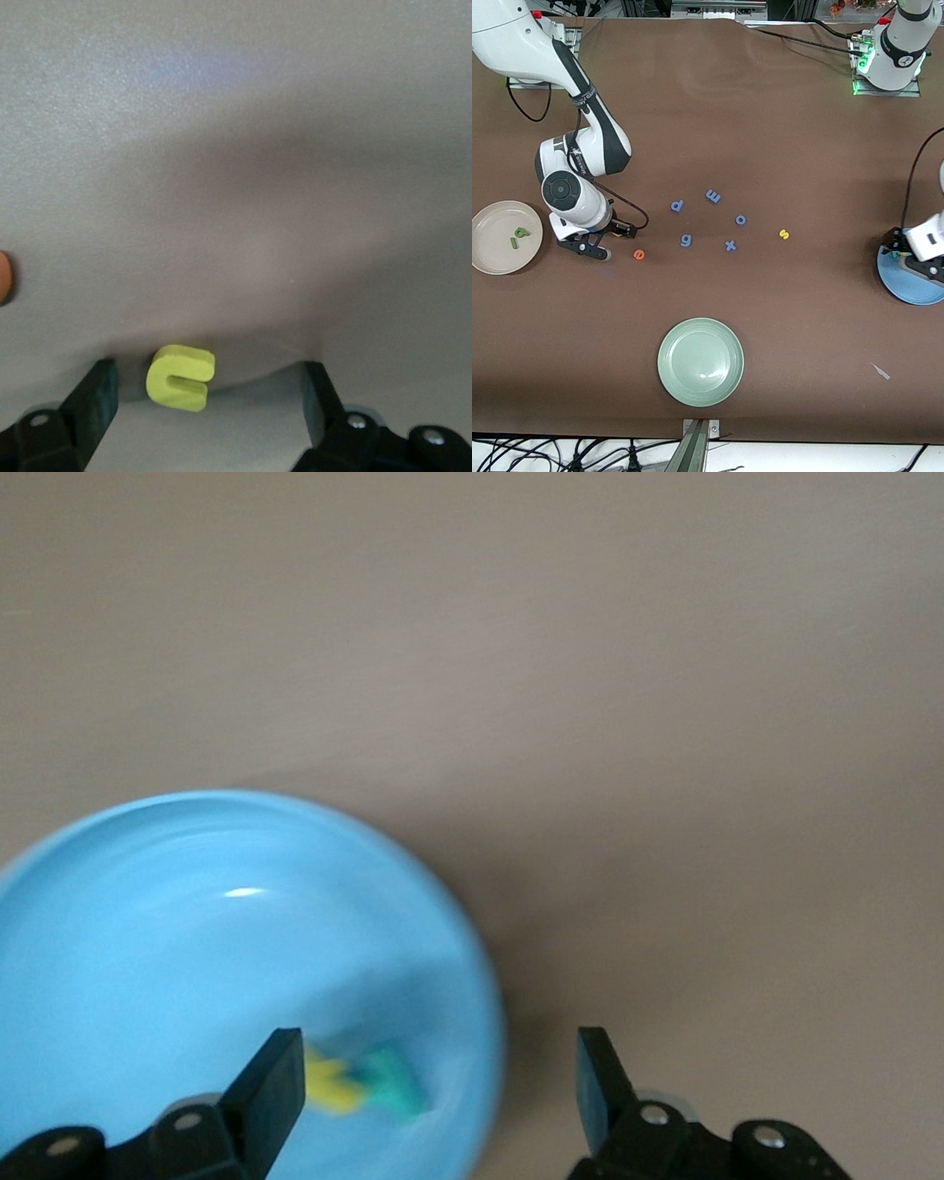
### Calculate the gripper-frame translation, excluding approach, that aligns the gripper with the yellow letter located at (x=332, y=1085). Roughly is fine.
0.04 m to the left / 0.04 m down.

### From the wrist camera view, how far is the blue plate located at (x=179, y=929) from the fingertips? Roughly is fine.
About 0.12 m.

